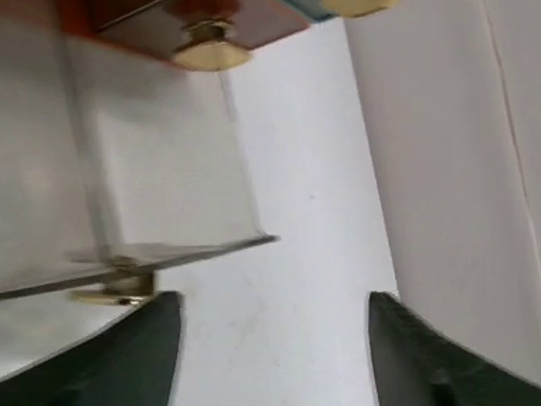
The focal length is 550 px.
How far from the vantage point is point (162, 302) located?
0.450ft

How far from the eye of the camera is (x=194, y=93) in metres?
0.312

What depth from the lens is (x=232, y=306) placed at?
296 millimetres

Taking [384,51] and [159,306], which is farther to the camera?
[384,51]

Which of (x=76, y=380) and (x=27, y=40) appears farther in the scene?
(x=27, y=40)

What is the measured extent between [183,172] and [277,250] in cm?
9.8

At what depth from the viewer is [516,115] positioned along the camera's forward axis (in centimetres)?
53.8

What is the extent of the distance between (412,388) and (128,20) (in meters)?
0.197

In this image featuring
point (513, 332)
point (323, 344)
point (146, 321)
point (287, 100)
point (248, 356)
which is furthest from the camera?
point (513, 332)

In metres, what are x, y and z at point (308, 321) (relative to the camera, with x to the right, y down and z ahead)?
(0.026, 0.081, 0.372)

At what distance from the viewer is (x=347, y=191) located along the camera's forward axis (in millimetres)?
494

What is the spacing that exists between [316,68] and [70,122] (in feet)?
1.011

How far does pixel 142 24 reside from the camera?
23.8cm

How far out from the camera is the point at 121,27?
0.239m

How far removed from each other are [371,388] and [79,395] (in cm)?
39.9

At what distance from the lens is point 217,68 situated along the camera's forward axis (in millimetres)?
271

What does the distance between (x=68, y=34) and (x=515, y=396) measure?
222mm

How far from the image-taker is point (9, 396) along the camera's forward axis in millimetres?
79

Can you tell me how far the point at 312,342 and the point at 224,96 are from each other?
0.562 feet

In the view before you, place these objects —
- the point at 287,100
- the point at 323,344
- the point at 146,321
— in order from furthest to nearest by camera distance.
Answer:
the point at 287,100 → the point at 323,344 → the point at 146,321

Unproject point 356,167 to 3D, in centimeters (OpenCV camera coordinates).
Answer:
(8.3, -3.3, 53.2)

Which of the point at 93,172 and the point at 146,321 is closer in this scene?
the point at 146,321

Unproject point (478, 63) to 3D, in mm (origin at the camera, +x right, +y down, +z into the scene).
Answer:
(210, -140, 557)
